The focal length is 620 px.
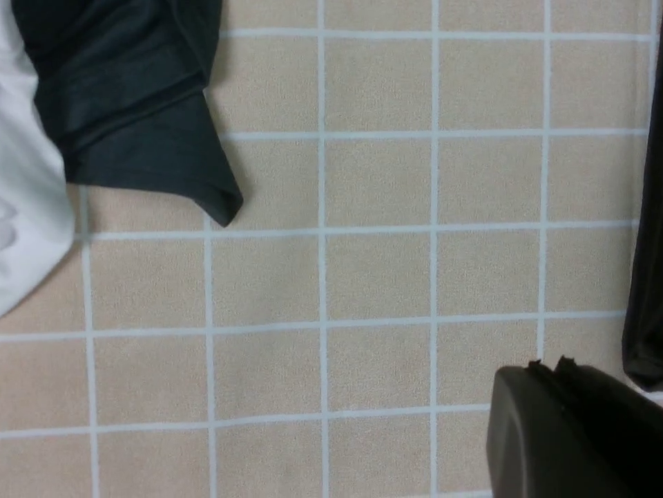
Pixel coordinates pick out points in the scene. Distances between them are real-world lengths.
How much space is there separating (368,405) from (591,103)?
0.511ft

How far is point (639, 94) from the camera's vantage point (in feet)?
0.871

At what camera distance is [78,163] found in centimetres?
23.5

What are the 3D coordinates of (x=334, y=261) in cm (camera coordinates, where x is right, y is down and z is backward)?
(0.1, 0.5, -25.8)

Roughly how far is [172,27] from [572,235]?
182 mm

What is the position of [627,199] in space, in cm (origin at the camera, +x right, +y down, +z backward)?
(12.5, -2.1, -27.1)

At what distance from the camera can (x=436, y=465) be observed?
274 mm

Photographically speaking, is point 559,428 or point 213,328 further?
point 213,328

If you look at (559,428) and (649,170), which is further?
(649,170)

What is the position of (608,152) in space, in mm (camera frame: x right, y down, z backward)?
(115, -40, -266)

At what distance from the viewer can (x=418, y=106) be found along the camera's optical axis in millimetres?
254

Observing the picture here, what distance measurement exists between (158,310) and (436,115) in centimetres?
13.7

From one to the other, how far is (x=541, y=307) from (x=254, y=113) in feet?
0.480

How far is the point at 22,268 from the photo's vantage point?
236 millimetres

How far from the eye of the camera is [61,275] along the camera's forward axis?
24.3 centimetres

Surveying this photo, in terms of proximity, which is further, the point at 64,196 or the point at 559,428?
the point at 64,196

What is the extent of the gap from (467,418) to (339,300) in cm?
7.8

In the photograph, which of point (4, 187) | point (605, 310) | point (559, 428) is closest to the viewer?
point (559, 428)

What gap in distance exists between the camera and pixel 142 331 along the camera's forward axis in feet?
0.820

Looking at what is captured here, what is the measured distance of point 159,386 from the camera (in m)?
0.254

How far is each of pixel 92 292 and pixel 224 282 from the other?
5.2 cm

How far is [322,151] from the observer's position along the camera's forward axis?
25.2 centimetres

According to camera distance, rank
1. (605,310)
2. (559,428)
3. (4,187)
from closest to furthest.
(559,428)
(4,187)
(605,310)
